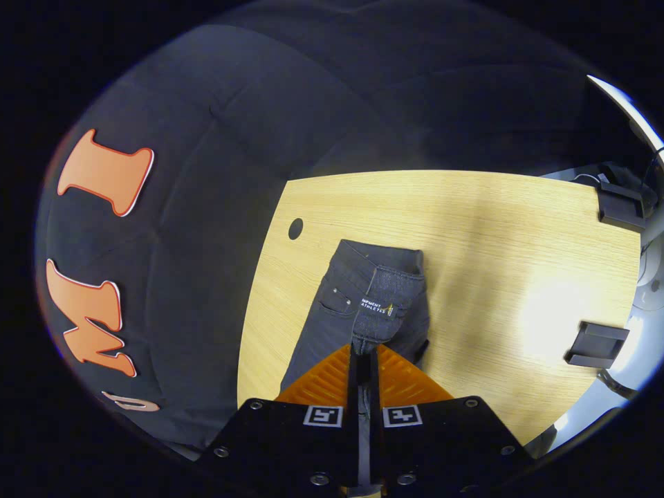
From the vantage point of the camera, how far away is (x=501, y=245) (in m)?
0.200

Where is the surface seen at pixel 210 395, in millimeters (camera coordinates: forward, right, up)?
(528, -456, -574)

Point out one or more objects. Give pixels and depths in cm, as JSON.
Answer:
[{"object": "waist", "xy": [380, 308], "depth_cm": 14.3}, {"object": "jeans", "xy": [323, 332], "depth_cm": 35.6}]

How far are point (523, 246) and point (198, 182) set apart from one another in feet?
2.025

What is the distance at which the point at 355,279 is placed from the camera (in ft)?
1.117

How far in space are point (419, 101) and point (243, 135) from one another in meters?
0.507

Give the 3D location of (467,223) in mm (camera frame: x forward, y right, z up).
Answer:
(240, 169, 39)

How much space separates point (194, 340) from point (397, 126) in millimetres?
952

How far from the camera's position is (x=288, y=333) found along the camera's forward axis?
43.8 centimetres

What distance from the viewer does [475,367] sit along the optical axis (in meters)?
0.178

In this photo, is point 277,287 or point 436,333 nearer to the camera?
point 436,333

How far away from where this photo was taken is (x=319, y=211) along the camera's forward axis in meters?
0.476

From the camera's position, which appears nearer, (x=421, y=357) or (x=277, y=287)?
(x=421, y=357)

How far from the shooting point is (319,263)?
42.5 centimetres

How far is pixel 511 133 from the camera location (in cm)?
53.6

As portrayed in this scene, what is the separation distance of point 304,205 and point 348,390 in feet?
1.613

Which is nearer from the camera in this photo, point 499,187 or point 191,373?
point 499,187

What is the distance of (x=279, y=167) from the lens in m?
0.607
